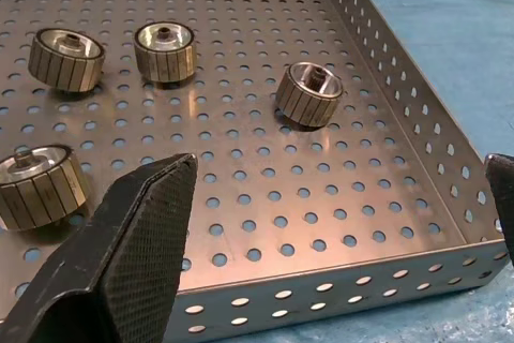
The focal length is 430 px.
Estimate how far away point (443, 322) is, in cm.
17.4
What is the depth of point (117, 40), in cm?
28.6
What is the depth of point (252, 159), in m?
0.22
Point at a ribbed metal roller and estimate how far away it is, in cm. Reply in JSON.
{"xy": [36, 185], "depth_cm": 16.2}
